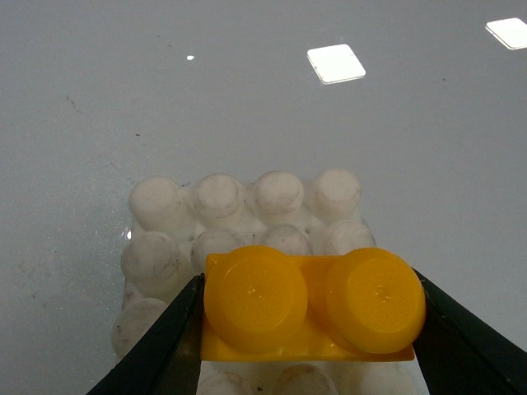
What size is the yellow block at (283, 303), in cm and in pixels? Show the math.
True size ≈ 5.5 cm
Edge pixels: (204, 303), (424, 303)
Apparent size = 424 - 204 = 220 px
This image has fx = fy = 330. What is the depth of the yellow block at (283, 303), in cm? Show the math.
Depth = focal length × true size / apparent size = 330 × 5.5 / 220 = 8.2 cm
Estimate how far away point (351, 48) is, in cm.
27.3
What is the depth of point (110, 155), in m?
0.206
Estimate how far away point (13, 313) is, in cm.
15.7
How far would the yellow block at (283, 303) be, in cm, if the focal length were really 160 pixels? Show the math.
Depth = focal length × true size / apparent size = 160 × 5.5 / 220 = 4.0 cm
